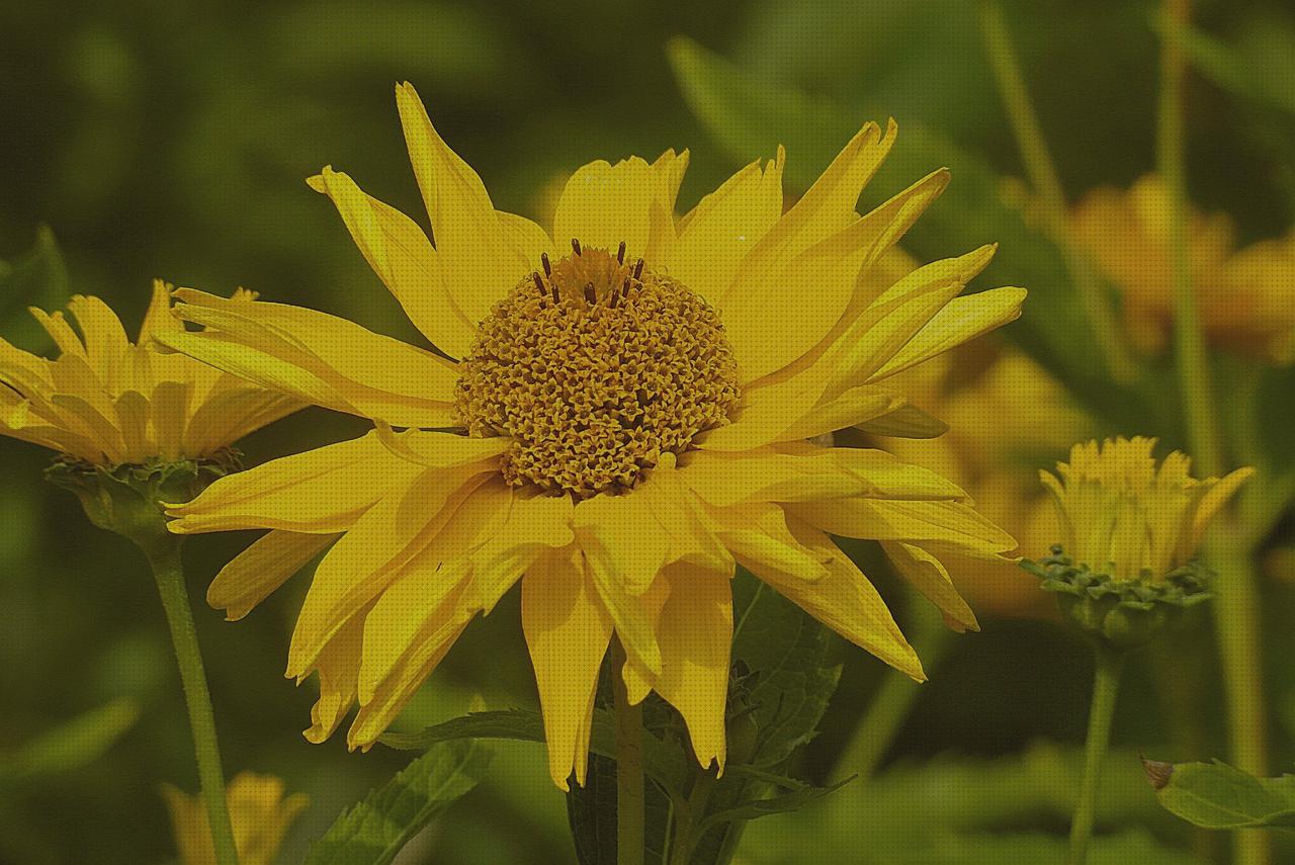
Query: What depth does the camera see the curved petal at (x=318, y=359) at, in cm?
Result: From where the picture was taken, the curved petal at (x=318, y=359) is about 19.4 cm away.
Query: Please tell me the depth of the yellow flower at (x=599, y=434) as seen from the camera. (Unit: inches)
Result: In camera coordinates, the yellow flower at (x=599, y=434) has a depth of 7.7 in.
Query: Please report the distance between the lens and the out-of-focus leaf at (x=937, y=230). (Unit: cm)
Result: The depth of the out-of-focus leaf at (x=937, y=230) is 28.6 cm.
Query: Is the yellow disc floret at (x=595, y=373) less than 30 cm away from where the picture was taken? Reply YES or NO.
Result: YES
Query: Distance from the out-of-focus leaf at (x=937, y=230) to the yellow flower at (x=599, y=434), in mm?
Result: Going straight from the yellow flower at (x=599, y=434) to the out-of-focus leaf at (x=937, y=230) covers 101 mm.
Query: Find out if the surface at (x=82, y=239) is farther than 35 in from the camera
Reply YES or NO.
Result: NO
